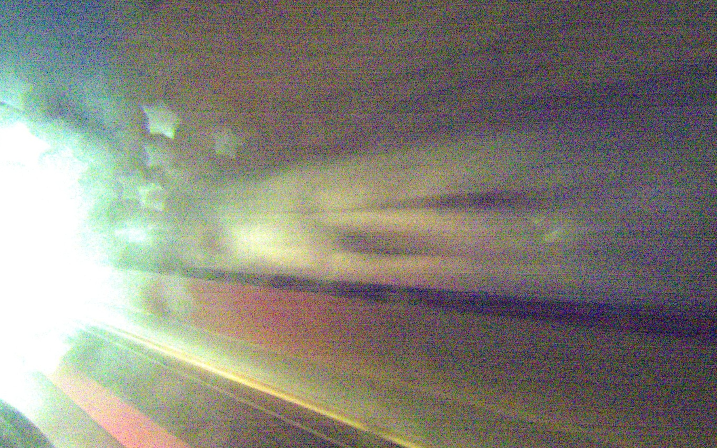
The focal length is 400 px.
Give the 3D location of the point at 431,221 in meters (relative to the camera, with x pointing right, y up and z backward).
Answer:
(0.64, 0.02, -3.56)

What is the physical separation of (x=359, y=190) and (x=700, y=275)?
105 inches

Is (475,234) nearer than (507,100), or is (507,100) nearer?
(507,100)

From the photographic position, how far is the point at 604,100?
272cm

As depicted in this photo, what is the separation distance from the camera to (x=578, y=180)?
2830 mm

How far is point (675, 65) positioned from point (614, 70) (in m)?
0.31

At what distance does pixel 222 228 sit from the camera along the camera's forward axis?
44.5 meters

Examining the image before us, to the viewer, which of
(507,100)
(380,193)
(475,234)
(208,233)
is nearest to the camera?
(507,100)

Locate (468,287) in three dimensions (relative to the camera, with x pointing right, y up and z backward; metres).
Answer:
(0.90, -0.51, -3.34)

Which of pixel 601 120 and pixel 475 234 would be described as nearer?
pixel 601 120

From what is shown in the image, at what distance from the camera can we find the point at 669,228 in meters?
2.55

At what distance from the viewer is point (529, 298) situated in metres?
3.05

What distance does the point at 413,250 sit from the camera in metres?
3.64

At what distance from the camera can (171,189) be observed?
6.46m

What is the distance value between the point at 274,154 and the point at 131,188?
424cm

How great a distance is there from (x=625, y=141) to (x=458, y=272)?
1.46 meters

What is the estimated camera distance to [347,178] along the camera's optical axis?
419 centimetres

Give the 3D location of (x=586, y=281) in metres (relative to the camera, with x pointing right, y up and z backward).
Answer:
(1.57, -0.39, -2.84)

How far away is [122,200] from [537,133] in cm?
744

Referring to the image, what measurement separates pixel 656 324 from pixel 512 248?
0.98 meters

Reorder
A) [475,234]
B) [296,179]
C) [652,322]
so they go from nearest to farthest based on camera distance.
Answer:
[652,322], [475,234], [296,179]

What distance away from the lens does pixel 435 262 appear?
3.48 metres

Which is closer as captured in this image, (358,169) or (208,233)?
(358,169)
